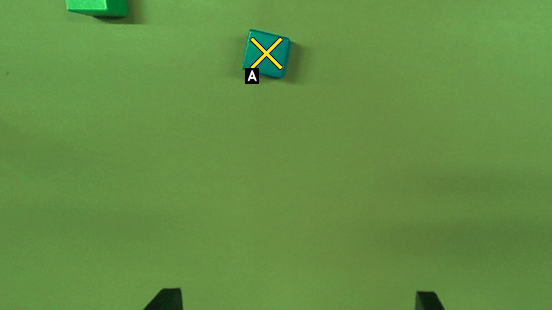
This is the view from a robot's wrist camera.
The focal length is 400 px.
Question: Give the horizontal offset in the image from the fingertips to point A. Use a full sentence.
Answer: The left/right displacement of point A relative to the tool tip is 6.2cm to the left.

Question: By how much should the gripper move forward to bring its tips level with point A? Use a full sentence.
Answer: Looking down the gripper's axis, the fingertips are behind point A by 33.8cm.

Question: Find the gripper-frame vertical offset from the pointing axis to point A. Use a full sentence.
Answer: The tool-frame vertical offset from the gripper line to point A comes out to 14.8cm up.

